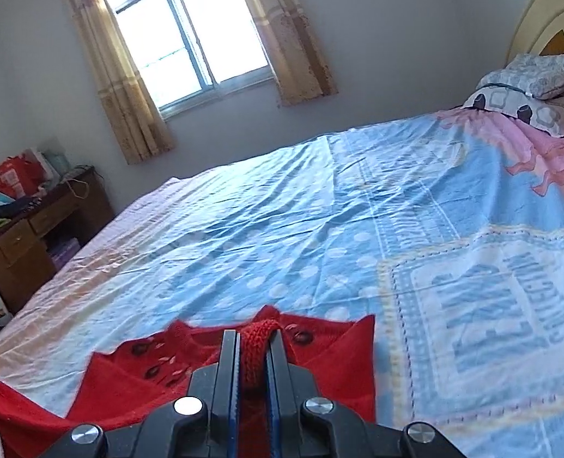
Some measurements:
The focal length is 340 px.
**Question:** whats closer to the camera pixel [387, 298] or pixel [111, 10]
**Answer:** pixel [387, 298]

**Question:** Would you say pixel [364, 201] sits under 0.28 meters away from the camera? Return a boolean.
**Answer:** false

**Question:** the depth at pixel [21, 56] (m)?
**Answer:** 1.761 meters

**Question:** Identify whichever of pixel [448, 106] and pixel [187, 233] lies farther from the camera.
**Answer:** pixel [448, 106]

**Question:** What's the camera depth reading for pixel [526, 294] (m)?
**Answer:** 0.286 meters

